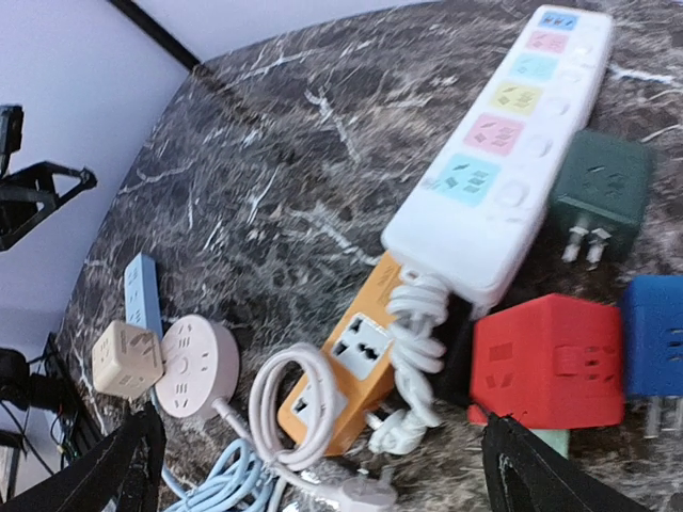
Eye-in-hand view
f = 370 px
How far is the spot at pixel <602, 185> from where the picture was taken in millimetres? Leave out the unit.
161
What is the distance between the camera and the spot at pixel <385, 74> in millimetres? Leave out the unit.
373
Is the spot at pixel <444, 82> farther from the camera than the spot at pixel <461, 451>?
Yes
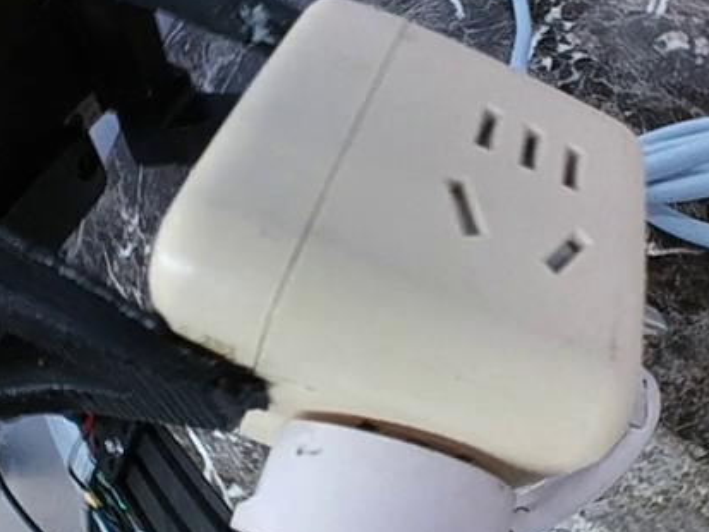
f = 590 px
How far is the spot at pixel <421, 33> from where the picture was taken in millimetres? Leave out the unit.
79
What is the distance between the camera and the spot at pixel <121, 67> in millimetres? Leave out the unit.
128
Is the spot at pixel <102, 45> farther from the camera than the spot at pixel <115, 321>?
Yes
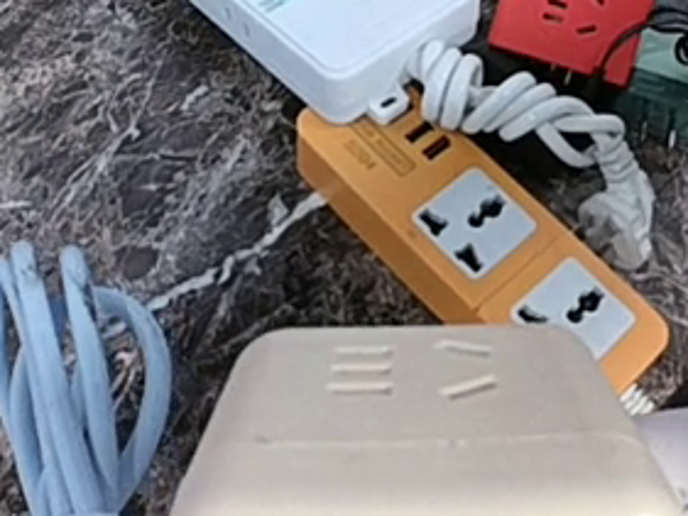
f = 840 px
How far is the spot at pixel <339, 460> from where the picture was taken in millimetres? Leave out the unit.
88
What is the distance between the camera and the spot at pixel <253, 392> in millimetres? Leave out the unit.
104
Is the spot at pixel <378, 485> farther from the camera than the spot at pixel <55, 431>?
No
